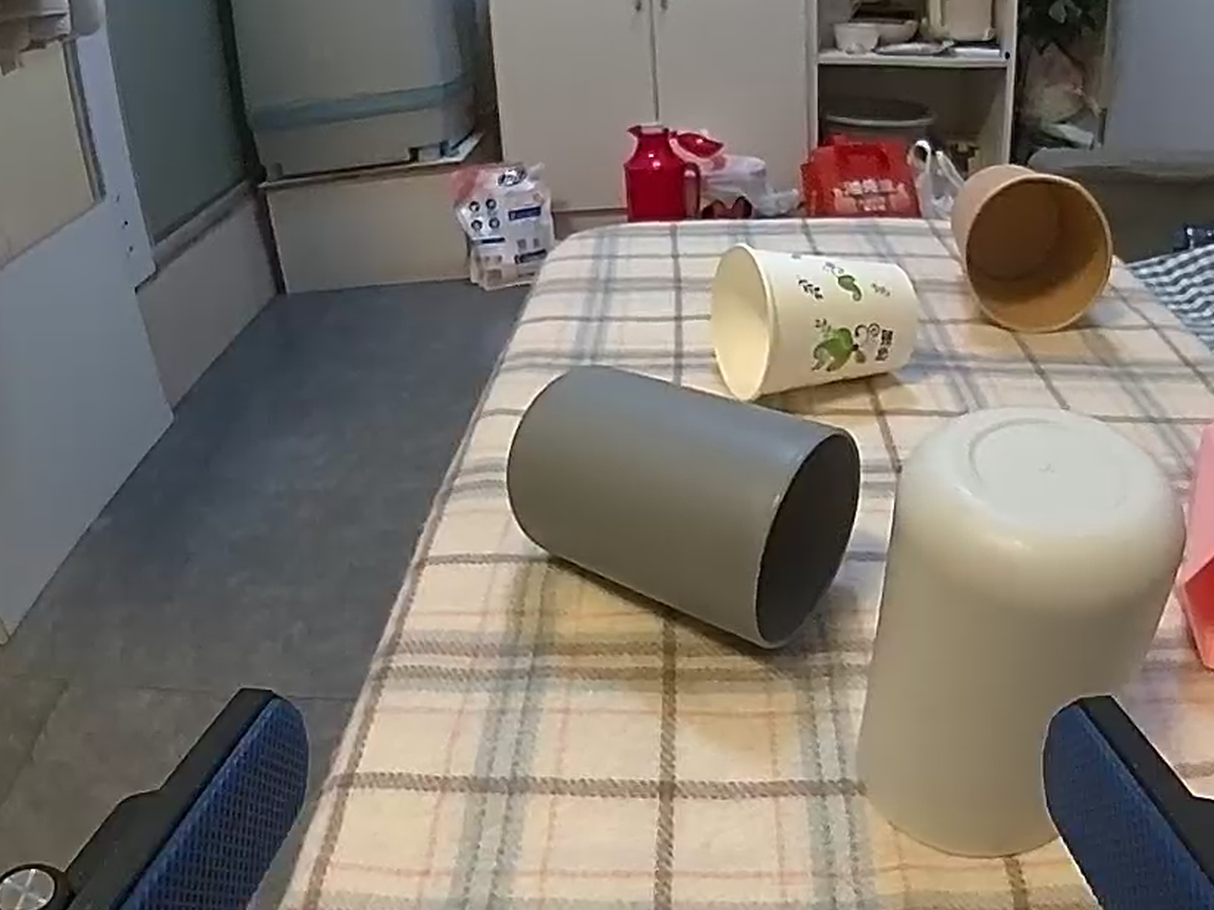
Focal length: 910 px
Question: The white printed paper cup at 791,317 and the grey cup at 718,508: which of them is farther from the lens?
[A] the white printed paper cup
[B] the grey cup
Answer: A

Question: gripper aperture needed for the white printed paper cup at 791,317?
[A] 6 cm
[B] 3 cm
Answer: A

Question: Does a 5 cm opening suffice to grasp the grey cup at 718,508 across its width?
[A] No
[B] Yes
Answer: A

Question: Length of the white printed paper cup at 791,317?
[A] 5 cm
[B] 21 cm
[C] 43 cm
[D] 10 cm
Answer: D

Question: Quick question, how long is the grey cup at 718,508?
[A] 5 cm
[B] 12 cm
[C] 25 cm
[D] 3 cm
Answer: B

